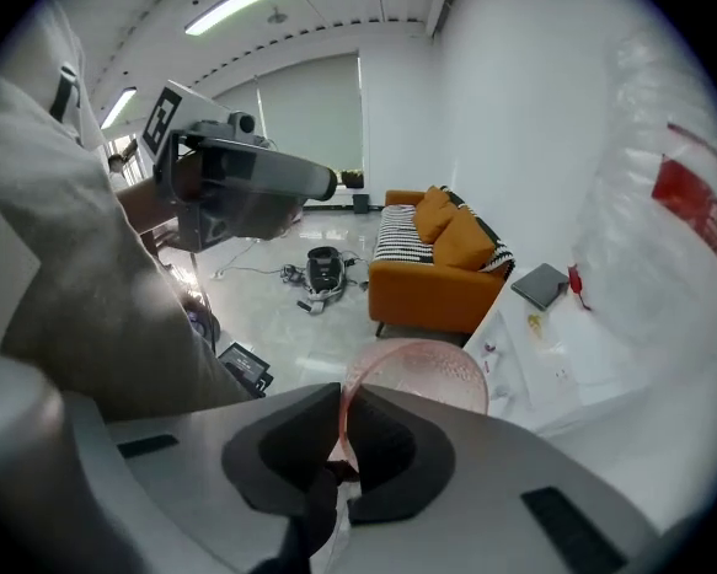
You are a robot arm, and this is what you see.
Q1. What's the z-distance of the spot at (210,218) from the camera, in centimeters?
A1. 13.4

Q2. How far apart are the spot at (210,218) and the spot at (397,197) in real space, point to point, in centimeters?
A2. 231.2

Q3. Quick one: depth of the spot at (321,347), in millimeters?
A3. 1158

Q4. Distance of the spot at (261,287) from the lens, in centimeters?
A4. 162.4

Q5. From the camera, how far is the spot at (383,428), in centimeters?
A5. 7.2

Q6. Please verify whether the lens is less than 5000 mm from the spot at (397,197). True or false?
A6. true

